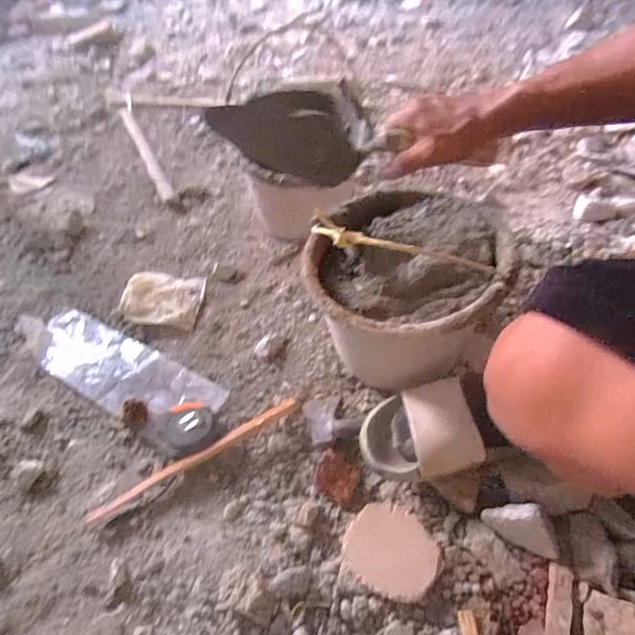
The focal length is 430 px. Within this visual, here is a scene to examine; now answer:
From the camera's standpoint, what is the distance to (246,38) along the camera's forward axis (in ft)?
5.885

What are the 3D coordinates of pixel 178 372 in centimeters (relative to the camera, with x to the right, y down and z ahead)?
(-20.7, 8.2, 64.5)

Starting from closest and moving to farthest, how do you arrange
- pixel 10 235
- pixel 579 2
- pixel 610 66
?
1. pixel 610 66
2. pixel 10 235
3. pixel 579 2

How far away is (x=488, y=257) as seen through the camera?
1.894 ft

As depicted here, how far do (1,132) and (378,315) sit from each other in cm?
121.6

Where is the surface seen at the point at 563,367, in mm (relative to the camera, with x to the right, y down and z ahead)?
(106, 22, 187)

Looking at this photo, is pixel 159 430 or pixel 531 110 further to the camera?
pixel 159 430

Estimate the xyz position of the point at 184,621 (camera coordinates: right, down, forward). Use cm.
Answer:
(-13.2, 30.2, 43.0)

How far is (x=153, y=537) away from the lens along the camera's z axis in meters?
0.481

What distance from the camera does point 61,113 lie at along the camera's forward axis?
1.258m

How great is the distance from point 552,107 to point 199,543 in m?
0.553

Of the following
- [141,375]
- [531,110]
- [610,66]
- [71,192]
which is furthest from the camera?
[71,192]

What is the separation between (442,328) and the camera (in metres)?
0.457

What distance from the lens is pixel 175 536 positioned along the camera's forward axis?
48.3cm

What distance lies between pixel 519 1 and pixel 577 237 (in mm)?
1883

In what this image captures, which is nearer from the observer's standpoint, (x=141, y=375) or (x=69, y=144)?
(x=141, y=375)

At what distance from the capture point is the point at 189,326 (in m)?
0.719

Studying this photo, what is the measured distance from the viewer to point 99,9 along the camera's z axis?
222.6 cm

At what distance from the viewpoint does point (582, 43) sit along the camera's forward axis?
159.7cm

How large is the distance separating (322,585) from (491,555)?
189 mm

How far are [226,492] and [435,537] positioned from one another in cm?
24.9

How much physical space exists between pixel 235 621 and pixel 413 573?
18.8cm

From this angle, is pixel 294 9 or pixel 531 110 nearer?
pixel 531 110
